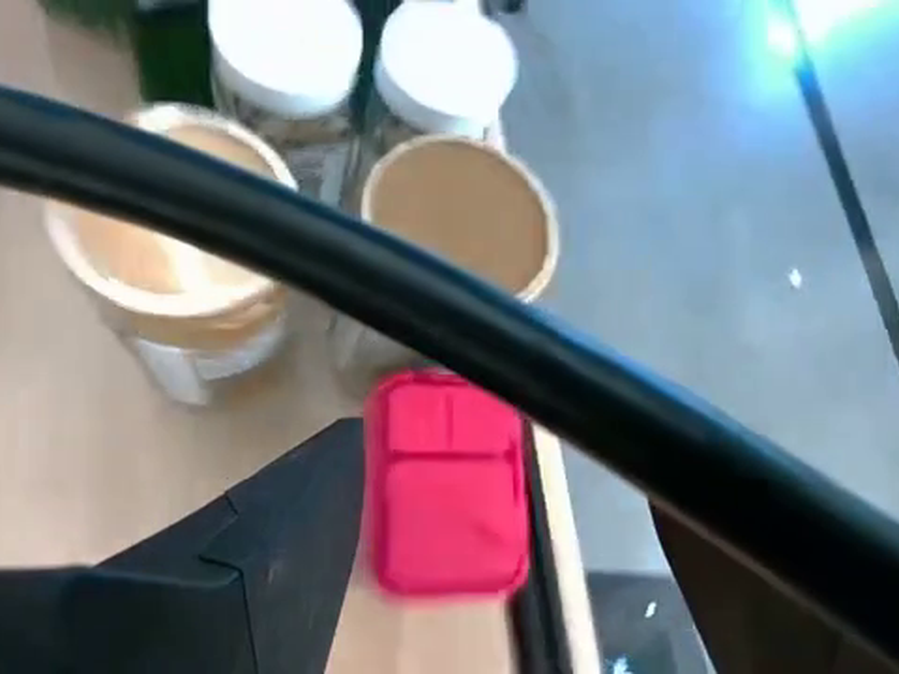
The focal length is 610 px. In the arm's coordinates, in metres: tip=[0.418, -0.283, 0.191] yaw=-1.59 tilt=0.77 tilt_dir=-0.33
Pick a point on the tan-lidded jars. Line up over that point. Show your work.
Tan-lidded jars: at (457, 216)
Spot straight below the gripper: (413, 490)
Gap right in the picture ≈ 0.004 m
Gap up in the picture ≈ 0.072 m
Picture right, in the arm's axes = (cos(yaw), sin(yaw)) = (cos(-1.59), sin(-1.59)) = (-0.019, -1.000)
Picture up, in the arm's axes = (-sin(yaw), cos(yaw)) = (1.000, -0.019)
Move = gap right * picture right + gap up * picture up = 0.004 * (-0.019, -1.000) + 0.072 * (1.000, -0.019) = (0.072, -0.005) m
New position = tip + move = (0.418, -0.283) + (0.072, -0.005) = (0.490, -0.288) m
Length of the move = sqrt(0.072^2 + (-0.005)^2) = 0.072 m
Already lined up (within 0.02 m)? 0.072 >= 0.02, so no
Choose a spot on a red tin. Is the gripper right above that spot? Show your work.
Red tin: at (448, 476)
Spot straight below the gripper: (413, 490)
Gap right in the picture ≈ 0.010 m
Gap up in the picture ≈ 0.004 m
Picture right, in the arm's axes = (cos(yaw), sin(yaw)) = (cos(-1.59), sin(-1.59)) = (-0.019, -1.000)
Picture up, in the arm's axes = (-sin(yaw), cos(yaw)) = (1.000, -0.019)
Move = gap right * picture right + gap up * picture up = 0.010 * (-0.019, -1.000) + 0.004 * (1.000, -0.019) = (0.004, -0.010) m
New position = tip + move = (0.418, -0.283) + (0.004, -0.010) = (0.422, -0.293) m
Length of the move = sqrt(0.004^2 + (-0.010)^2) = 0.011 m
Lined up (within 0.02 m)? 0.011 < 0.02, so yes
